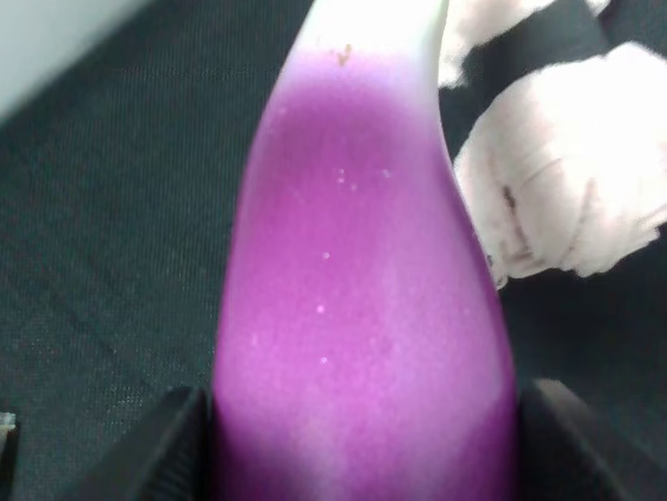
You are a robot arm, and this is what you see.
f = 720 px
**Question:** Please estimate how far the rolled pink towel @ column 593, row 170 lies from the spot at pixel column 74, row 500. Give it in meters.
**Answer:** 0.233 metres.

**Question:** What's the camera's distance to the rolled pink towel @ column 593, row 170 in meters?
**Answer:** 0.267 metres.

**Question:** Compute the depth of the spot at pixel column 201, row 362 in camera coordinates. Give it in meters.
**Answer:** 0.322 metres.

**Question:** From where this photo was taken, how far away is the spot at pixel column 131, row 453 in meters?
**Answer:** 0.086 metres.

**Question:** distance camera the spot at pixel column 400, row 202
Give it in meters.
**Answer:** 0.103 metres.

**Question:** What is the distance between the camera and the spot at pixel column 422, row 183 in meters?
**Answer:** 0.106 metres.

**Question:** What's the spatial distance between the spot at pixel column 201, row 362 and the spot at pixel column 400, row 202 in meters?
**Answer:** 0.236 metres.

